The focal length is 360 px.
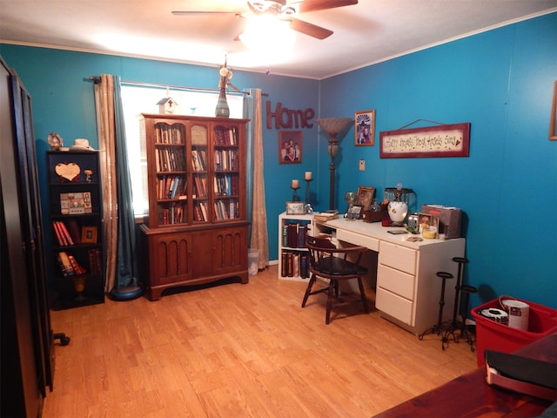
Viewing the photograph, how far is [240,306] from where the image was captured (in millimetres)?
3365

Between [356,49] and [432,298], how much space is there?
2.29 m

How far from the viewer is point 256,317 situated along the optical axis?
313 centimetres

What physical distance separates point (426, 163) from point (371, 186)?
760 mm

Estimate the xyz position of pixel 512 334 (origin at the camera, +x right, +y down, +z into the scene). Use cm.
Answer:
(141, 76, 216)

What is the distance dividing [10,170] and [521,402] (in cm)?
199

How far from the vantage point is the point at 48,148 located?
3312 mm

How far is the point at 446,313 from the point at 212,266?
2252mm

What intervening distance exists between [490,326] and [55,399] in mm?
2641

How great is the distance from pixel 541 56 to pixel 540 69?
8 centimetres

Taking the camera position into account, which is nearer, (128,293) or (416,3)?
(416,3)

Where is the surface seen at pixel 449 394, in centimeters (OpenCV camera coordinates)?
(45, 49, 94)

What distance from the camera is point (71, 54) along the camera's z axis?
131 inches

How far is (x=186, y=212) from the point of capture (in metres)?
3.67

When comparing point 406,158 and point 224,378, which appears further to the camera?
point 406,158

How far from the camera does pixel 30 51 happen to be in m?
3.17

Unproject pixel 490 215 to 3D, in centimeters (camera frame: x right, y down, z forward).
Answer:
(164, 5, 278)

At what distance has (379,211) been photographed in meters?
3.60

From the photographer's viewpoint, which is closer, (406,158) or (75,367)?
(75,367)

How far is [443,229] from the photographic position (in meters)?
2.94

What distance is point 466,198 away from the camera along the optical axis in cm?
295

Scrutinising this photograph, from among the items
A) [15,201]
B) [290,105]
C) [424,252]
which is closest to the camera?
[15,201]

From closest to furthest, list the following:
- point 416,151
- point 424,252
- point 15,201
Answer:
point 15,201, point 424,252, point 416,151
